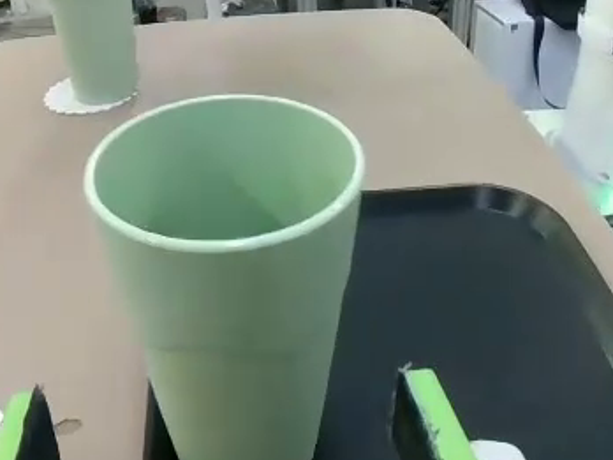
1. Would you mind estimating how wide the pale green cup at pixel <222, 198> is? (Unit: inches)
2.7 inches
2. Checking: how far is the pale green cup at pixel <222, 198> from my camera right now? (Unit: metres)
0.248 metres
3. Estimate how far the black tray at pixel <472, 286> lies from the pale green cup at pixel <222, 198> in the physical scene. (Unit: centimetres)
19.1 centimetres
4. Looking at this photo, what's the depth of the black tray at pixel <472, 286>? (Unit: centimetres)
35.7 centimetres
